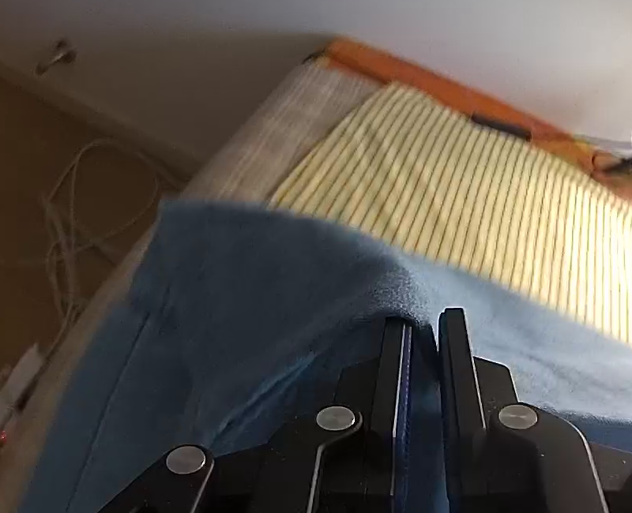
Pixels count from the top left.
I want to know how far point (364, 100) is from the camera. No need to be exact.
42 cm
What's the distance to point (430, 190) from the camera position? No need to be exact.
36 cm
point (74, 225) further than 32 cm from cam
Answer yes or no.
yes
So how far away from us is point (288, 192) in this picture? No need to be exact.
33 cm
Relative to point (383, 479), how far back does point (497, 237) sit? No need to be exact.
27 cm
